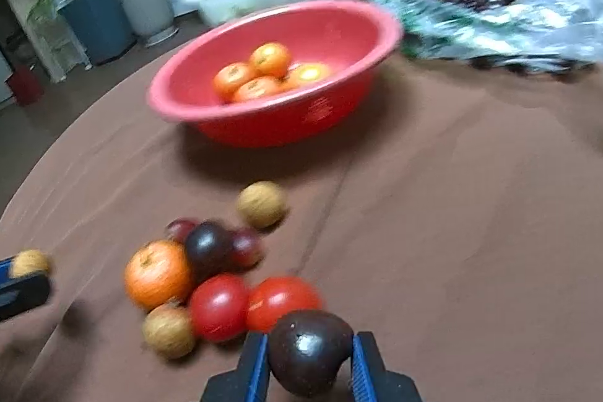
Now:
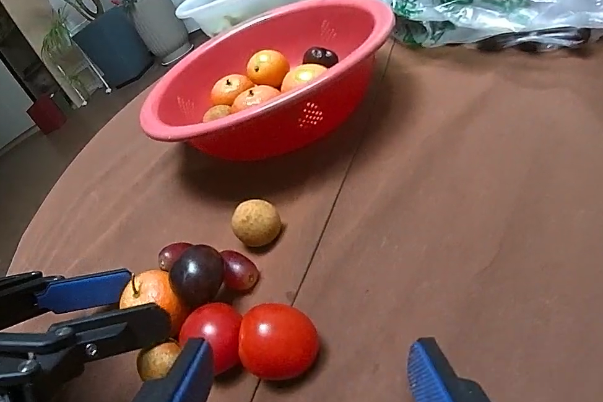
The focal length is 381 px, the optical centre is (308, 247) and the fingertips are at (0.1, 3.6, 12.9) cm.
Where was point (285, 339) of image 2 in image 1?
[300, 307]
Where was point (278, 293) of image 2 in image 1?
[282, 268]
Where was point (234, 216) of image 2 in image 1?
[243, 196]
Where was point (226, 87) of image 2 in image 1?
[231, 75]
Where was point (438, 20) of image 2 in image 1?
[438, 35]
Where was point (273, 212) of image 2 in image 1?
[281, 195]
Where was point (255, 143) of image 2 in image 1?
[260, 131]
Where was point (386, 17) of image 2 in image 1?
[393, 29]
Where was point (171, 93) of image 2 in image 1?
[178, 75]
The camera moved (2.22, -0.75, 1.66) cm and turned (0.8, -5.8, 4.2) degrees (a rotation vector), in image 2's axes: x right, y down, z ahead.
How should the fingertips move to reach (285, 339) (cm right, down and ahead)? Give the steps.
Same point in image 1: (300, 307)
Lens distortion: small
Corrected for the turn = (300, 307) rotated by (-0.8, 5.8, -4.2) degrees = (343, 312)
Disparity in x = 343 − 285 = 58 px
Pixels from centre = 343 − 308 = 35 px
Depth = (focal length × move right − pixels from centre × move ahead) ÷ disparity = (381 × 2.22 − 35 × 1.66) ÷ 58 = (845.82 − 58.1) ÷ 58 = 787.72 ÷ 58 = 13.6 cm
Right of the camera = (x − centre x) × depth ÷ focal length = (285 − 308) × 13.6 ÷ 381 = -0.8 cm
Down from the camera = (y − centre y) × depth ÷ focal length = (339 − 247) × 13.6 ÷ 381 = 3.3 cm
From the fingertips = (right, down, depth) − fingertips = (-0.8, 3.3, 13.6) − (0.1, 3.6, 12.9) = (-0.9, -0.3, 0.7) cm
Would closing now pinch that exact spot? maybe
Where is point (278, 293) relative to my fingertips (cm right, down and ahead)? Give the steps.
Same point in image 1: (282, 268)
Lens distortion: small
Corrected for the turn = (282, 268) rotated by (-0.8, 5.8, -4.2) degrees = (322, 274)
Disparity in x = 322 − 278 = 44 px
Pixels from centre = 322 − 308 = 14 px
Depth = (focal length × move right − pixels from centre × move ahead) ÷ disparity = (381 × 2.22 − 14 × 1.66) ÷ 44 = (845.82 − 23.24) ÷ 44 = 822.58 ÷ 44 = 18.7 cm
Right of the camera = (x − centre x) × depth ÷ focal length = (278 − 308) × 18.7 ÷ 381 = -1.5 cm
Down from the camera = (y − centre y) × depth ÷ focal length = (293 − 247) × 18.7 ÷ 381 = 2.3 cm
From the fingertips = (right, down, depth) − fingertips = (-1.5, 2.3, 18.7) − (0.1, 3.6, 12.9) = (-1.6, -1.3, 5.8) cm
Would closing now pinch that exact spot? no
